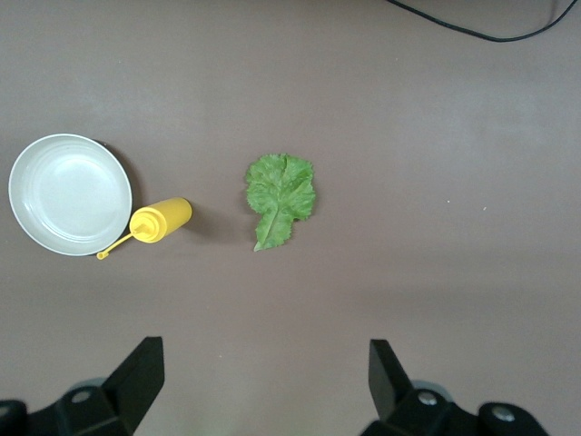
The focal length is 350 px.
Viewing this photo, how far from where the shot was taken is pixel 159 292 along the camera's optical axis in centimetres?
61.8

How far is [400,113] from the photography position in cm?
57.0

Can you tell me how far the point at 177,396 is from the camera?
65.2cm

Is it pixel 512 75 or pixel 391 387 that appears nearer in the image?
pixel 391 387

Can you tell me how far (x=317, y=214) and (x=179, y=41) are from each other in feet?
1.16

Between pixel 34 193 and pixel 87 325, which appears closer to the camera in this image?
pixel 34 193

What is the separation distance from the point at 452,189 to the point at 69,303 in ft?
2.29

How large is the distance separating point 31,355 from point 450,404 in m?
0.77

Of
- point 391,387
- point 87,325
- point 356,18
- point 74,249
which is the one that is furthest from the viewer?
point 87,325

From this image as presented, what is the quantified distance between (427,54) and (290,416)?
0.68 meters

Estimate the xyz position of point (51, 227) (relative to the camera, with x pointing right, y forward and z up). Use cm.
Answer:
(-40.8, 58.8, -1.4)

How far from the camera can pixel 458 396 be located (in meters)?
0.66

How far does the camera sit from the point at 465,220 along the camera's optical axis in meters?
0.60

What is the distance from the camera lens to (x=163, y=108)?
0.57 meters

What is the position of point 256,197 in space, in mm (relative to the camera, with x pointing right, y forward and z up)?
(-58, 566, 35)

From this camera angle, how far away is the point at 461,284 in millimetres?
618

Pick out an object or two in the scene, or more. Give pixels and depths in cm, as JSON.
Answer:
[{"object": "lettuce", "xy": [279, 194], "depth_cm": 56.9}]

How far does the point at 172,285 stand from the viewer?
616mm
